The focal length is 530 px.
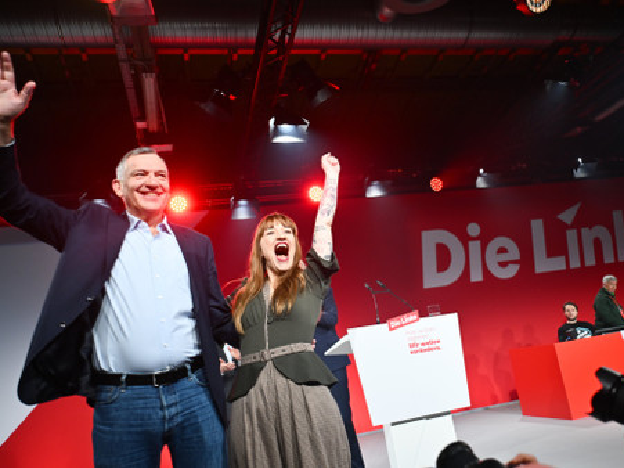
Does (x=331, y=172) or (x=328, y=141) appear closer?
(x=331, y=172)

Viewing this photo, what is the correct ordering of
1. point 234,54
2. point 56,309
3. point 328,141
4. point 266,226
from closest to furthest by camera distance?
1. point 56,309
2. point 266,226
3. point 234,54
4. point 328,141

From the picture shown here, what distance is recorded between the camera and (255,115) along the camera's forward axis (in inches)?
247

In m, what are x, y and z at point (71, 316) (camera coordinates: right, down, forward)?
(-0.66, 0.23, 1.51)

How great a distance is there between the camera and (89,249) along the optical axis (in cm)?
163

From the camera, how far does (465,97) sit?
7698mm

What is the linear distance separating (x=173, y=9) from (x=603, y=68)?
15.9 ft

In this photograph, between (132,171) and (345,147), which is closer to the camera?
(132,171)

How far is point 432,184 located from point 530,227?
5.46 feet

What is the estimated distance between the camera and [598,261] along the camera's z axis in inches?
308

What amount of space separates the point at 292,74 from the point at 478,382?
15.0 feet

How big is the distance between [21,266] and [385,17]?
15.8ft

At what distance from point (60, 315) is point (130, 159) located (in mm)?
556

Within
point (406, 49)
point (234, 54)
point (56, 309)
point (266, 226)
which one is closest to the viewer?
point (56, 309)

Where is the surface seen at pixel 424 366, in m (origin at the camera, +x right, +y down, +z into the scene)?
(0.61, 0.71, 2.84)

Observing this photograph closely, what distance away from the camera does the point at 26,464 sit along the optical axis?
5.79 metres

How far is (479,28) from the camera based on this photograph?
501cm

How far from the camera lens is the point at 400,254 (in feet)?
23.6

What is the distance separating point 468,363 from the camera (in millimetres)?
6989

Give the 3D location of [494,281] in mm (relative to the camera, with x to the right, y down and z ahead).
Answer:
(2573, 672, 7351)

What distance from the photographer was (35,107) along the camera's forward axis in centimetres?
673

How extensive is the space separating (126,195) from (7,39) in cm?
361

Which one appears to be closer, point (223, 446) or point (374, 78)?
point (223, 446)
